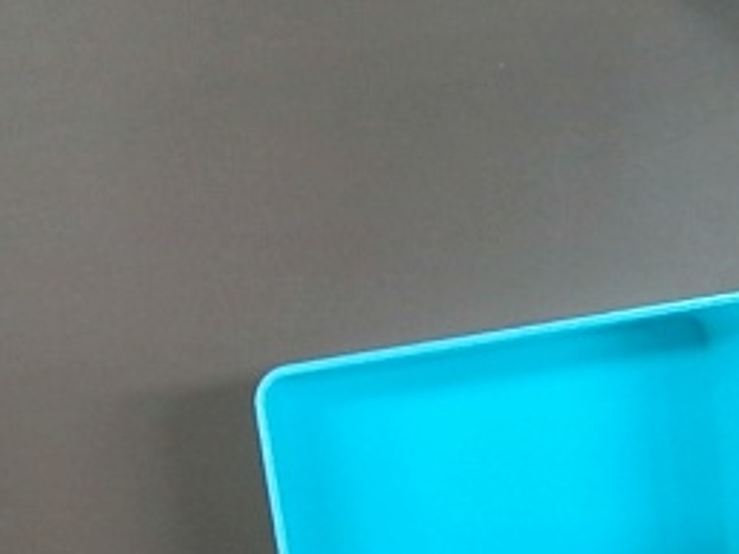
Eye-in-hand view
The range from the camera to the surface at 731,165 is 60.4 centimeters.
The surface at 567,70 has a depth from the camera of 59.5 centimeters.
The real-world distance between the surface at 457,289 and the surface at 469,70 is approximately 10.9 centimeters.
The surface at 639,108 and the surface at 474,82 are 8.4 centimeters apart.
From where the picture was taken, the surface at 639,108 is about 59.9 centimeters away.
